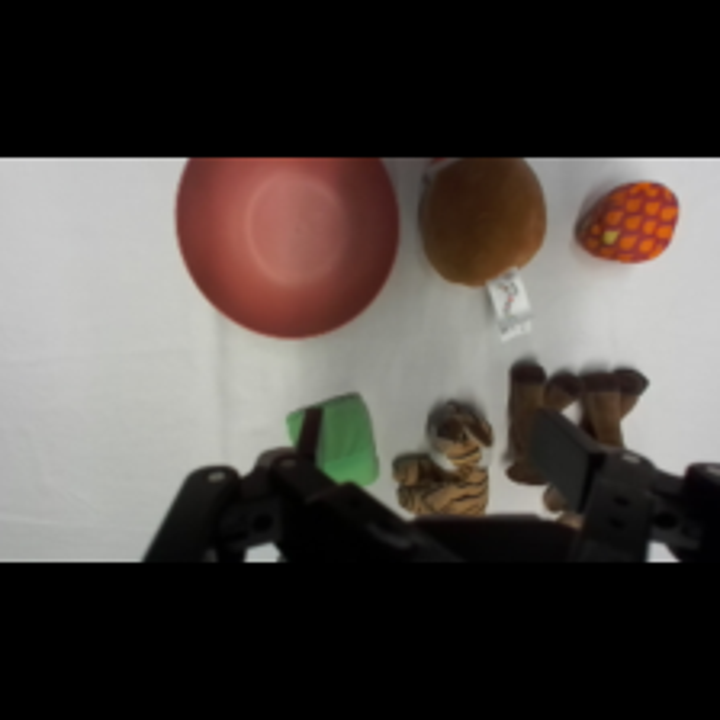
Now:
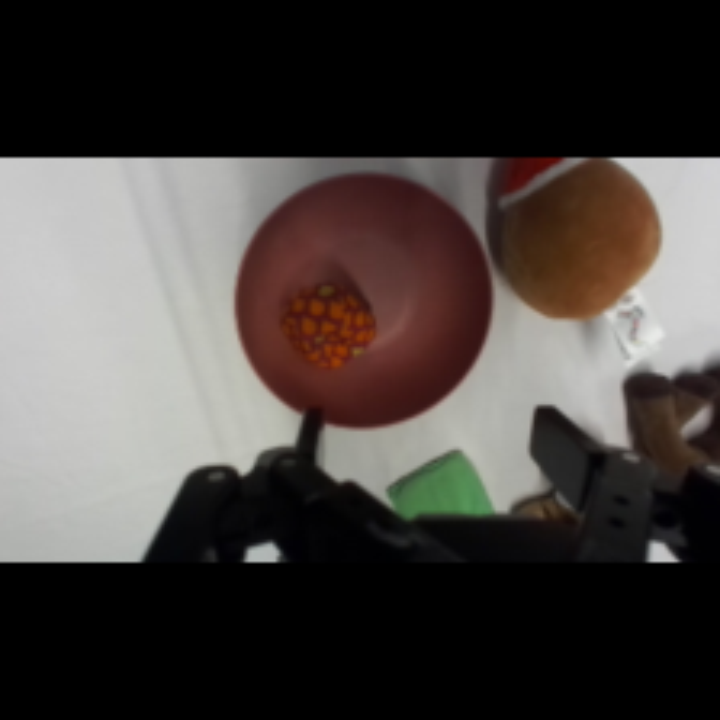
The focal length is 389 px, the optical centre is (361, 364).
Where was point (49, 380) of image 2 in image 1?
[3, 232]
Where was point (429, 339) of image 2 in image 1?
[349, 280]
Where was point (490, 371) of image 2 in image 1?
[399, 327]
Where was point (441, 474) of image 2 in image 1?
[337, 409]
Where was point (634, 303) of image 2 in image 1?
[512, 280]
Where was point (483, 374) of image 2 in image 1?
[393, 328]
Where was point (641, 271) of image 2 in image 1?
[521, 252]
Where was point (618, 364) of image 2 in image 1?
[510, 350]
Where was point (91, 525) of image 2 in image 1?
[9, 381]
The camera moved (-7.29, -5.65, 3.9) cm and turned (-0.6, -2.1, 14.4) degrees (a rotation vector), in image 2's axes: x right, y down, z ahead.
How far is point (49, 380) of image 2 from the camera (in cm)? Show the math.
In image 1: (3, 232)
Lens distortion: small
With the camera's turn undone = (3, 232) rotated by (0.6, 2.1, -14.4) degrees = (7, 321)
Disparity in y = 321 - 380 = -59 px
Pixels from centre = 321 - 364 = -43 px
Depth = (focal length * move down - pixels from centre * move ahead) / disparity = (389 * (-5.65) - (-43) * 3.9) / (-59) = (-2197.85 - (-167.7)) / (-59) = -2030.15 / (-59) = 34.4 cm
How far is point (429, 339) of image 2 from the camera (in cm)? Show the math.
In image 1: (349, 280)
Lens distortion: small
With the camera's turn undone = (349, 280) rotated by (0.6, 2.1, -14.4) degrees = (342, 280)
Disparity in x = 342 - 429 = -87 px
Pixels from centre = 342 - 361 = -19 px
Depth = (focal length * move right - pixels from centre * move ahead) / disparity = (389 * (-7.29) - (-19) * 3.9) / (-87) = (-2835.81 - (-74.1)) / (-87) = -2761.71 / (-87) = 31.7 cm
